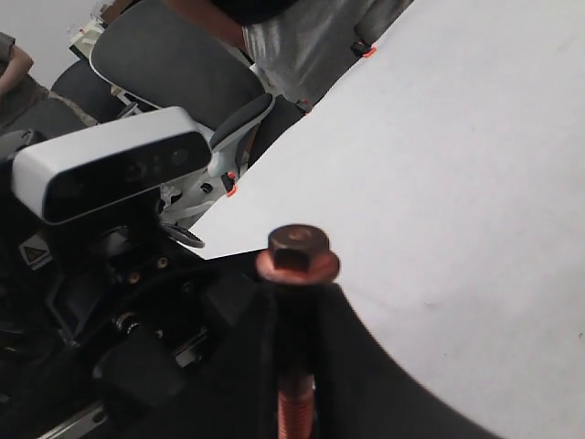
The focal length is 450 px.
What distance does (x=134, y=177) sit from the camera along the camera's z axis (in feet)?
0.502

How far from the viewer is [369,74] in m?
0.599

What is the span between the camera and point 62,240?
0.168 m

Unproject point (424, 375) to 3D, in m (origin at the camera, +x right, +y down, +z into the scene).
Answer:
(0.080, 0.110, 0.285)

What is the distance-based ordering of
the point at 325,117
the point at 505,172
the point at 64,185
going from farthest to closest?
1. the point at 325,117
2. the point at 505,172
3. the point at 64,185

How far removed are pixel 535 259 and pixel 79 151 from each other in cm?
26.7

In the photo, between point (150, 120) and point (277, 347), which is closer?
point (277, 347)

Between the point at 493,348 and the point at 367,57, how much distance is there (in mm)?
468

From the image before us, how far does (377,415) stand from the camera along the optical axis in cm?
6.9

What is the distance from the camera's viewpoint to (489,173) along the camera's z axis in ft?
1.168

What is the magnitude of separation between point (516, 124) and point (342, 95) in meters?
0.279

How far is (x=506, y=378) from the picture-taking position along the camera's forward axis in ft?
0.829

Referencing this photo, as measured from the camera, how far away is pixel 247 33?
2.857ft

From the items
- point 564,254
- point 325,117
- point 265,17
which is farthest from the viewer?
point 265,17

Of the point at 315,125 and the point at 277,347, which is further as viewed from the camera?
the point at 315,125

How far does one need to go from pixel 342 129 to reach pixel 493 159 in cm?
22.1

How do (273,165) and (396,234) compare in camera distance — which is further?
(273,165)

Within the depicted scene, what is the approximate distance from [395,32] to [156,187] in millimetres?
550

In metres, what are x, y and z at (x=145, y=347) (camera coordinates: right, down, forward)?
(-0.046, 0.045, 0.136)

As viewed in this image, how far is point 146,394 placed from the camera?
12.4 cm

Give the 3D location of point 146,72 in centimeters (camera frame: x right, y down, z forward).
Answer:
(-35.1, -29.6, 105.0)

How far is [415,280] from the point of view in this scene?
1.101ft

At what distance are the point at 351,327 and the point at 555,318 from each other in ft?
0.684
